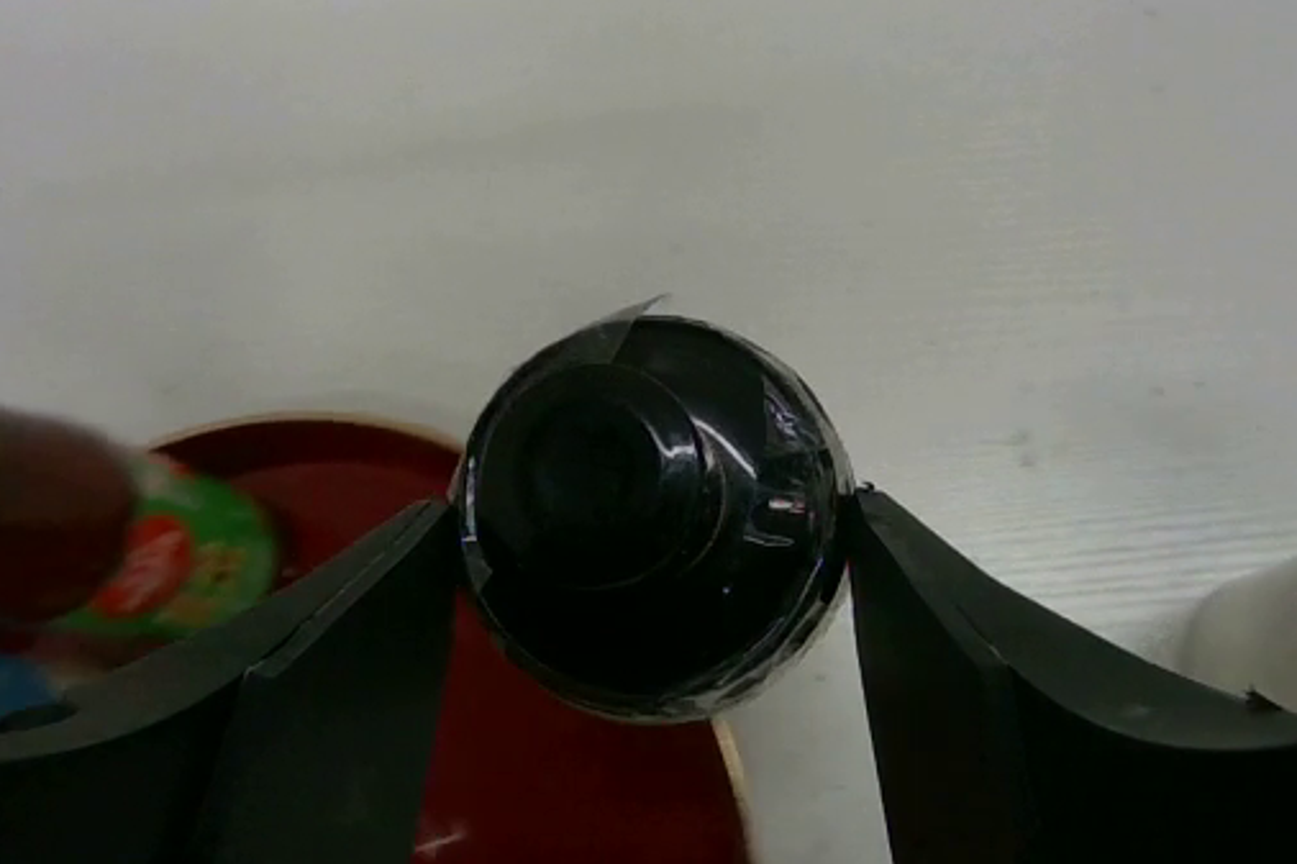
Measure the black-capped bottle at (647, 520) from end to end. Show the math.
Real span: about 5.6 cm
Edges: (495, 640), (809, 393)
Span in pixels = sqrt((809 - 495)^2 + (640 - 393)^2) = 400 px
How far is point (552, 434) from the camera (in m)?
0.124
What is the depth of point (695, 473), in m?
0.124
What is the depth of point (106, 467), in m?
0.250
